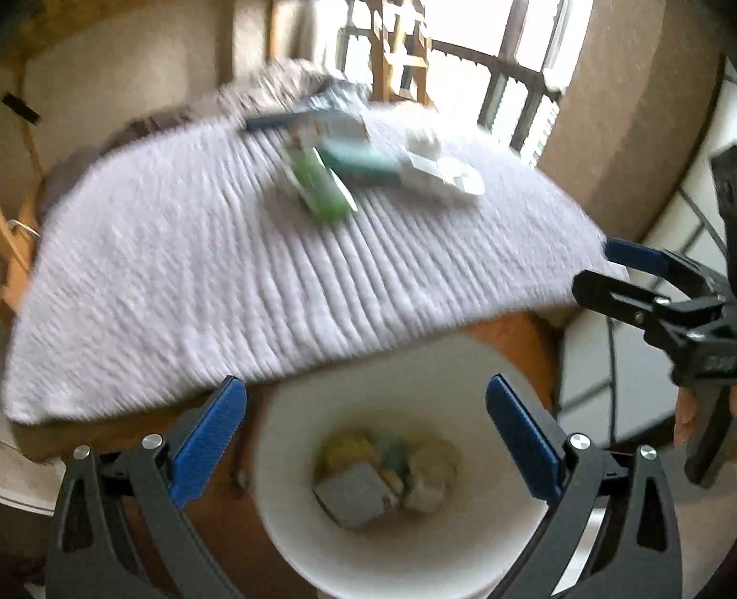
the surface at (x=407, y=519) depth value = 29.7 centimeters
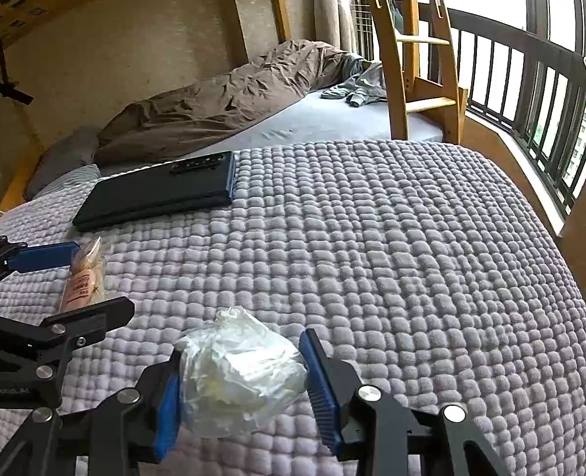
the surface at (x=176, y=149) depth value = 119.2 centimeters
